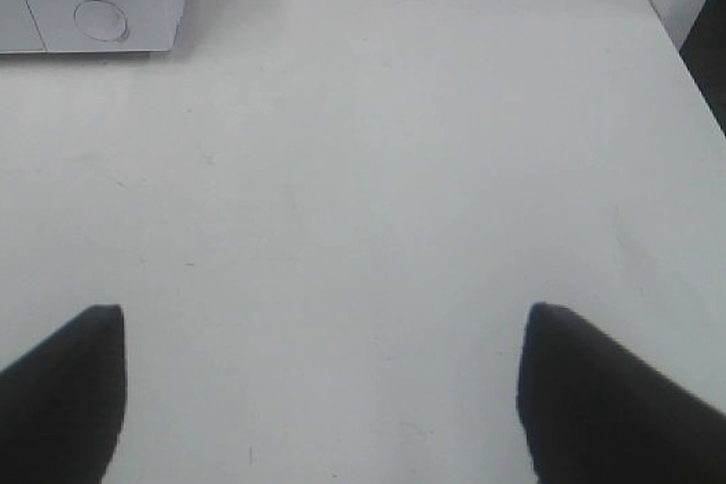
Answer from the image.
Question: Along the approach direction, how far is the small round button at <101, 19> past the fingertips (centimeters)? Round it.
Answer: about 40 centimeters

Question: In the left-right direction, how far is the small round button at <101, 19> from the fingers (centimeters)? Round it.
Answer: 15 centimeters to the left

